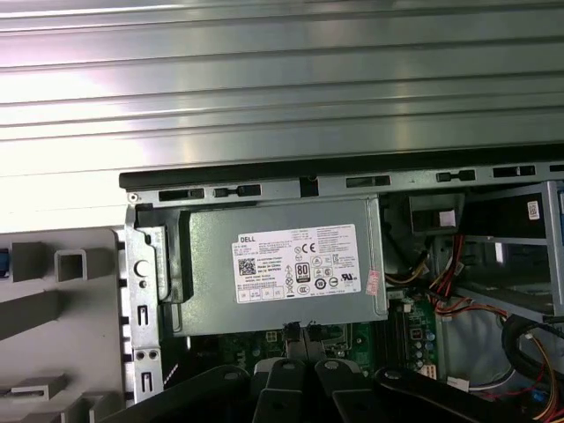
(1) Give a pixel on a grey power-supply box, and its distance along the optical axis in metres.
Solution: (283, 265), 0.216 meters
